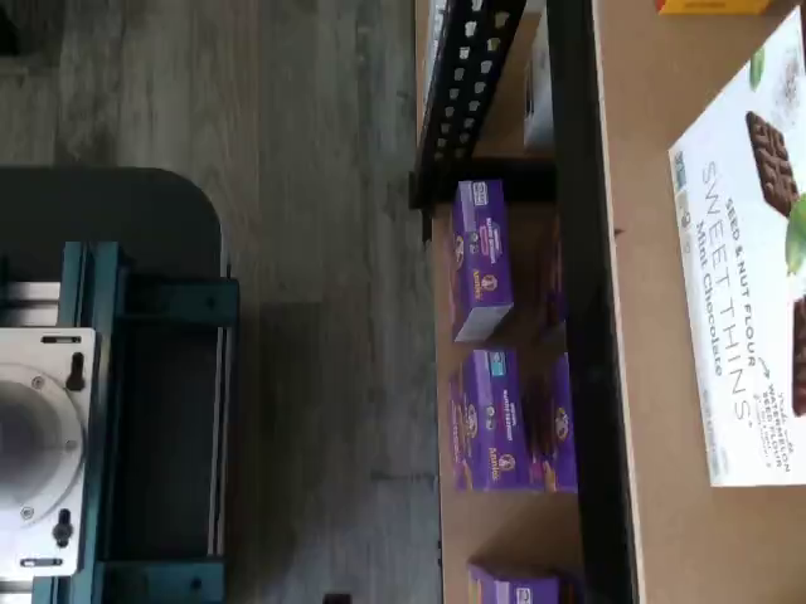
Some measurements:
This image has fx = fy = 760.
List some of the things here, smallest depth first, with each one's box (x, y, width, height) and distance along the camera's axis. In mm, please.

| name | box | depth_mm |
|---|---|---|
| white box | [669, 9, 137, 477] | 267 |
| teal metal frame | [31, 243, 208, 361] | 627 |
| black metal shelving unit | [411, 0, 228, 604] | 682 |
| purple box | [450, 350, 92, 141] | 739 |
| purple box | [450, 180, 63, 162] | 775 |
| purple box | [531, 354, 47, 138] | 803 |
| white box | [524, 11, 30, 140] | 969 |

